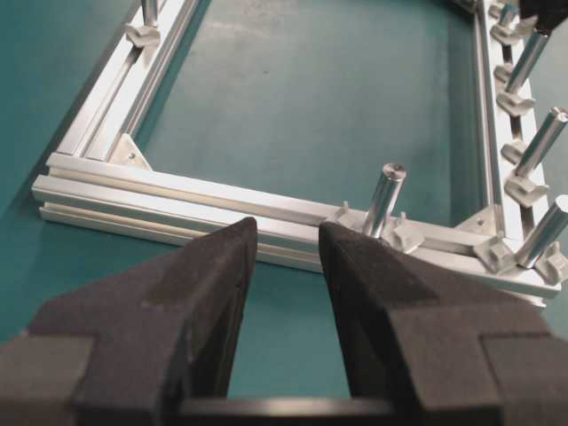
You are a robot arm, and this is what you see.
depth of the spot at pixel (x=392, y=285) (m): 0.089
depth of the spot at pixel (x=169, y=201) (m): 0.332
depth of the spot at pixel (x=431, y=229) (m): 0.335
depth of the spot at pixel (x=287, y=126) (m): 0.412
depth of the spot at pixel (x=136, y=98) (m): 0.383
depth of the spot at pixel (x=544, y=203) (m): 0.357
